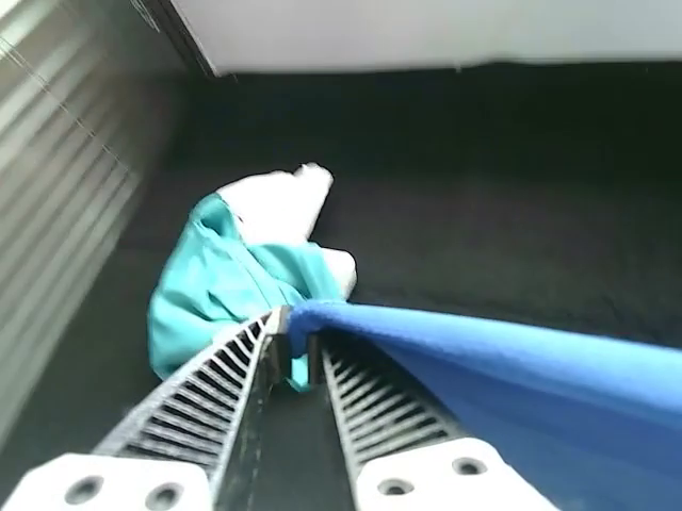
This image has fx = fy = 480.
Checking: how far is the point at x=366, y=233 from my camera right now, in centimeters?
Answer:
53.9 centimeters
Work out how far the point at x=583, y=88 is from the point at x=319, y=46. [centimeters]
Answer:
35.5 centimeters
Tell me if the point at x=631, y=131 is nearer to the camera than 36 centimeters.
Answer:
nope
